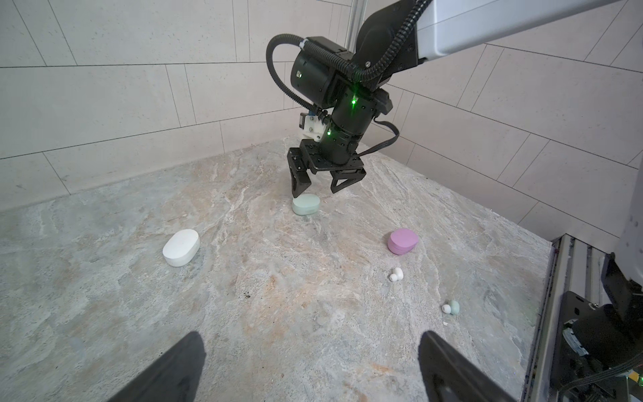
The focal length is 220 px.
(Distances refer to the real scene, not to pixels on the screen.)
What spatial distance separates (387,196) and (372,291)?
26.1 cm

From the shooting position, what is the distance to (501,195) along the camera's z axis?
60.4 centimetres

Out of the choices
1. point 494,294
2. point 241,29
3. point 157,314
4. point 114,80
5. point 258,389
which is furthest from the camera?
point 241,29

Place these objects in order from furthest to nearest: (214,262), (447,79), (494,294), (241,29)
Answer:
(447,79)
(241,29)
(494,294)
(214,262)

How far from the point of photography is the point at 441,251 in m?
0.434

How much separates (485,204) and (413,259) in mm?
398

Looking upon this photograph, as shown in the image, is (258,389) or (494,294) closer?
(258,389)

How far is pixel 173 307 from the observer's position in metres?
0.292

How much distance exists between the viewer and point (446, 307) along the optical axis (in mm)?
337

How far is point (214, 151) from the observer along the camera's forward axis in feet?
2.054

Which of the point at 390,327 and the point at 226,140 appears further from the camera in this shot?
the point at 226,140

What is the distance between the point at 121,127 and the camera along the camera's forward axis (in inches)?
18.20

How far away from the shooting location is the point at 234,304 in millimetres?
304

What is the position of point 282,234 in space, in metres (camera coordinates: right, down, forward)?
(-0.055, 0.042, 0.404)

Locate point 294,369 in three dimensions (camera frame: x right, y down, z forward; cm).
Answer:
(-2.1, 17.2, 26.0)

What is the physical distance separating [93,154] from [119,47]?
199 mm

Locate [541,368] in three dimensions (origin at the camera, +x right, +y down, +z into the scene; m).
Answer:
(0.315, 0.202, 0.307)

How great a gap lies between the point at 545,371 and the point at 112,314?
1.868 ft

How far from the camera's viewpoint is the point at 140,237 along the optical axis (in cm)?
36.3

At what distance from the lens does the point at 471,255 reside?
442 mm

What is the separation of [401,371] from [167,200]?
468 millimetres

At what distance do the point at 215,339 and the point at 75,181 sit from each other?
446 mm

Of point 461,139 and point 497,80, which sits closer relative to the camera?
point 497,80
